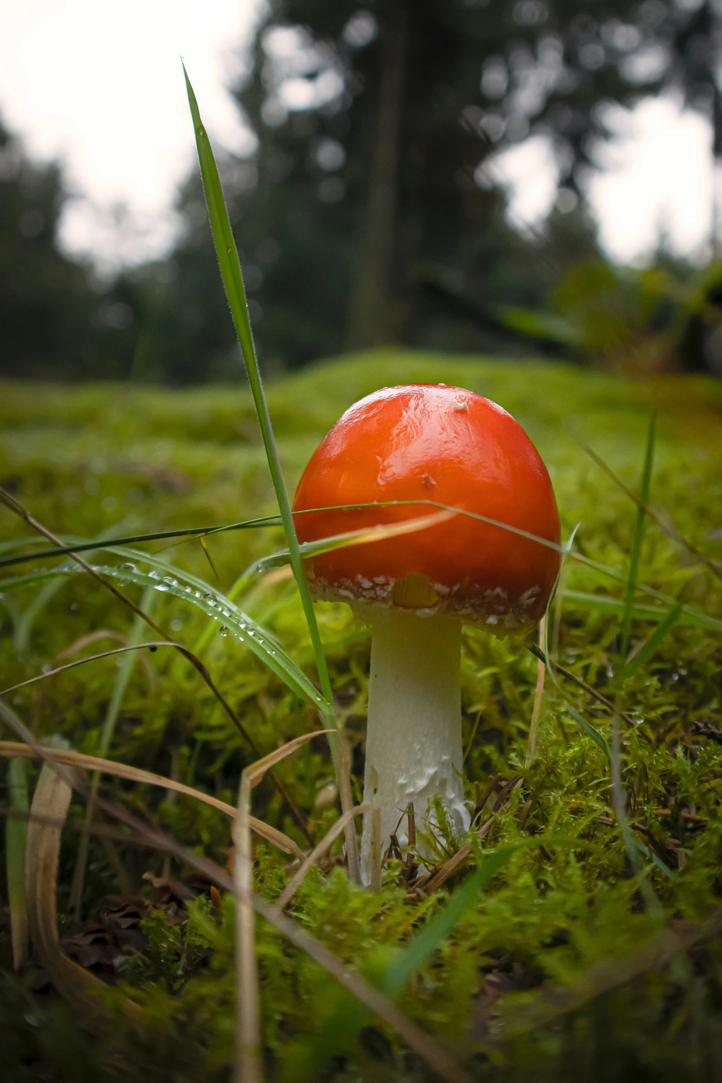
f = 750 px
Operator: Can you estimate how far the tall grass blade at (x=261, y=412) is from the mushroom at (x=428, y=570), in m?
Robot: Just about 0.047 m.
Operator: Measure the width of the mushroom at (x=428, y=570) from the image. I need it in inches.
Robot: 2.1 in or so.
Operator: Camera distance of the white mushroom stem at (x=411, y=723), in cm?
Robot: Somewhere near 18.5 cm.
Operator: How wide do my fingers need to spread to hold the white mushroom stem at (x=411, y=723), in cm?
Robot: The white mushroom stem at (x=411, y=723): about 2.2 cm.
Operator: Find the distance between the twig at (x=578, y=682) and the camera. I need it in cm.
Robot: 17.9 cm, roughly.
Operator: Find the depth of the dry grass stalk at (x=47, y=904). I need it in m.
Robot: Somewhere near 0.150 m.
